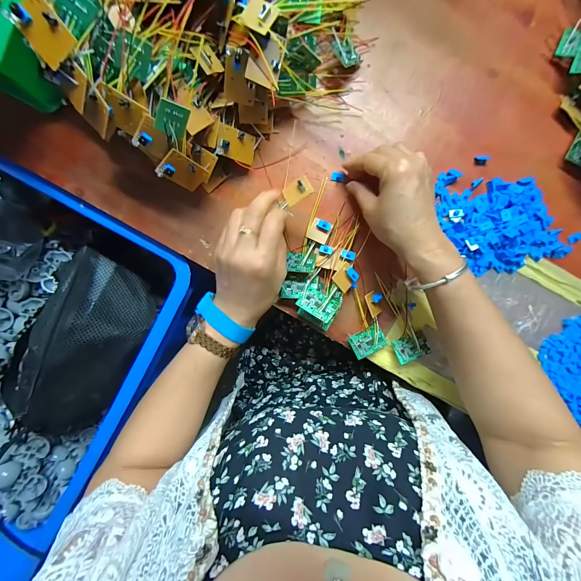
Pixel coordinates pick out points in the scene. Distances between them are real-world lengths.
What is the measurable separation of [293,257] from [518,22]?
0.385m

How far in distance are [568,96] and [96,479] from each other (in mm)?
683

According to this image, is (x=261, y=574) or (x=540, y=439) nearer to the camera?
(x=261, y=574)

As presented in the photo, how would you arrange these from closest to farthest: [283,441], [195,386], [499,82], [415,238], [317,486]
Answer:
[317,486], [283,441], [415,238], [195,386], [499,82]

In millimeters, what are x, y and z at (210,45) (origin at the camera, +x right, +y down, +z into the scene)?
(-84, -257, 289)

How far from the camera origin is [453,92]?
0.332 m

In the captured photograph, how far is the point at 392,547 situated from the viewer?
171 millimetres

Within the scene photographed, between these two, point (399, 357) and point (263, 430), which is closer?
point (263, 430)

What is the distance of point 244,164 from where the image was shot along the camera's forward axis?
31.8 centimetres

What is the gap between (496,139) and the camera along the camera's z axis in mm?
335

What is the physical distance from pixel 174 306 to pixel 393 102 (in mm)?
375

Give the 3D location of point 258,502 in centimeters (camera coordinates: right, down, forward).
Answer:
(-2.3, 14.9, 19.3)

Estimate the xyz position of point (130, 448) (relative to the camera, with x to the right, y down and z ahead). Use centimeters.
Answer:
(-17.0, 16.8, 29.3)

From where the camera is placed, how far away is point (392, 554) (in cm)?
16.8

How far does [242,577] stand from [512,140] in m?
0.493

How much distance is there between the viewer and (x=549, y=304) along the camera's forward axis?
0.352 meters

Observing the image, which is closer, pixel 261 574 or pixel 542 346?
pixel 261 574

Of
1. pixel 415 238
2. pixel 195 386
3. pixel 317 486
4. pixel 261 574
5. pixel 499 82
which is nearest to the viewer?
pixel 261 574

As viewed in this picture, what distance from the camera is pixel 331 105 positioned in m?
0.334

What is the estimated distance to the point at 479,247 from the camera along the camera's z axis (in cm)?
32.6

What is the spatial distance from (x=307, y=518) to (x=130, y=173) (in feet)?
1.297

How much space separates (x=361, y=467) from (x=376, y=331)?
0.166 m

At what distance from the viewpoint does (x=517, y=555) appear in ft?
0.543
